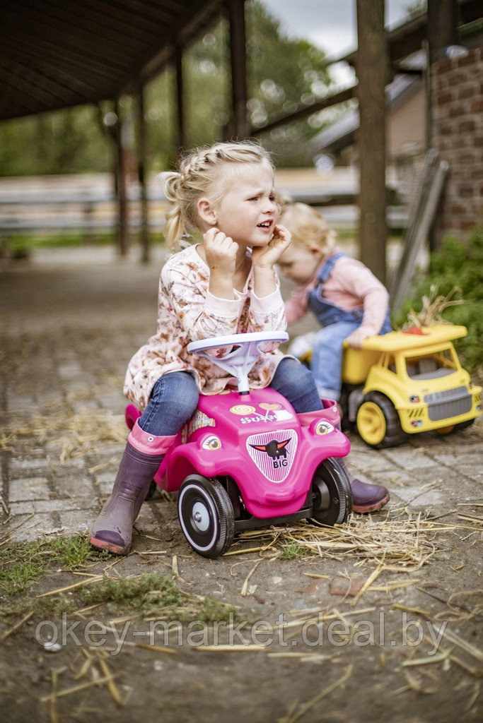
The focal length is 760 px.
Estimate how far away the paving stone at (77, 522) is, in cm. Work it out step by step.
Opposite edges: (56, 516), (93, 516)
Physical size: about 13.1 cm
Size in the image = 93 - 56 = 37 px
Distance = focal length * physical size / size in the image = 760 * 13.1 / 37 = 269.1 cm
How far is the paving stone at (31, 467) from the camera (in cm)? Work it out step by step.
Opposite edges: (9, 467), (49, 469)
Physical size: about 17.2 cm
Size in the image = sqrt((49 - 9)^2 + (469 - 467)^2) = 40 px
Distance = focal length * physical size / size in the image = 760 * 17.2 / 40 = 326.8 cm
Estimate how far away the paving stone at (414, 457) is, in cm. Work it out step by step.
Opposite edges: (381, 450), (439, 467)
Physical size: about 25.7 cm
Size in the image = sqrt((439 - 381)^2 + (467 - 450)^2) = 60 px
Distance = focal length * physical size / size in the image = 760 * 25.7 / 60 = 325.5 cm
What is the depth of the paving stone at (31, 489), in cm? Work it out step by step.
Opposite edges: (8, 492), (49, 489)
Physical size: about 16.0 cm
Size in the image = sqrt((49 - 8)^2 + (492 - 489)^2) = 41 px
Distance = focal length * physical size / size in the image = 760 * 16.0 / 41 = 296.6 cm
